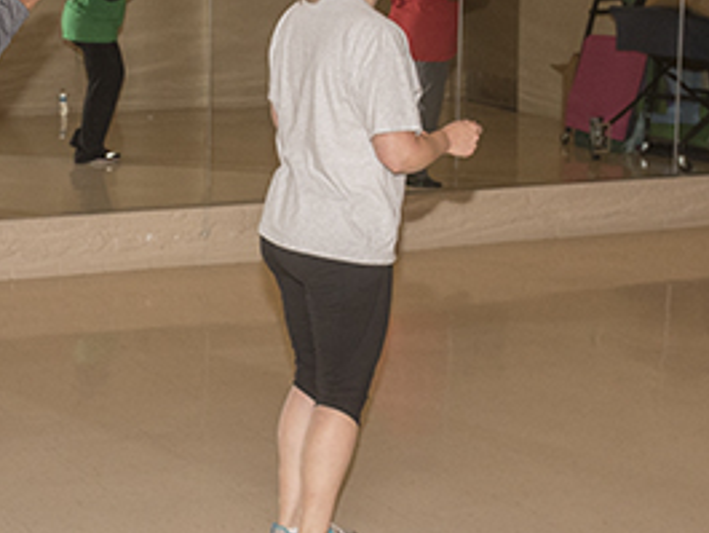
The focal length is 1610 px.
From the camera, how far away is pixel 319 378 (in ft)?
11.8

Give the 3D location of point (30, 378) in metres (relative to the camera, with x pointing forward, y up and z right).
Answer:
(5.45, -0.39, -1.11)

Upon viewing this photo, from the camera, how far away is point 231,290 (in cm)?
683

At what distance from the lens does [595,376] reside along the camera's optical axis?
5.68 meters

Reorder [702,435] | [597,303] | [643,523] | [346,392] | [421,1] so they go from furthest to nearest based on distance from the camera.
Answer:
[421,1]
[597,303]
[702,435]
[643,523]
[346,392]

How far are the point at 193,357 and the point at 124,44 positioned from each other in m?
2.19

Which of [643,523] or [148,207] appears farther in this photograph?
[148,207]

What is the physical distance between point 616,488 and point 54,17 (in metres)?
4.03

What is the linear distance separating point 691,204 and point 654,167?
0.29 meters

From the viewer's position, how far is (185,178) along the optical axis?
24.4 ft

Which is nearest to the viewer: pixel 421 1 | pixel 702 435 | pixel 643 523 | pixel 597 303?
pixel 643 523

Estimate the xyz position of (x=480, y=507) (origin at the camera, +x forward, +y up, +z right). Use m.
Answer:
(4.35, -0.63, 0.33)

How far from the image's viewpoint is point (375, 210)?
11.3 feet

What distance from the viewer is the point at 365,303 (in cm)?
352

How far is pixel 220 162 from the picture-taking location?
7528mm

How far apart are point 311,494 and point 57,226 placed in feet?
11.8

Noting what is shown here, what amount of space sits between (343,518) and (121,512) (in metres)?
0.58

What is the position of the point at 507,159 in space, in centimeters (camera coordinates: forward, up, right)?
(807, 53, 76)

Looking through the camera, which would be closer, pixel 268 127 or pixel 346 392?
pixel 346 392

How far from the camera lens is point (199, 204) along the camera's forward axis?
735cm

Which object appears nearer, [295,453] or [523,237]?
[295,453]

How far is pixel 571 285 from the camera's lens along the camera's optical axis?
7.08m

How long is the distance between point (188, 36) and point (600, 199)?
2268 mm
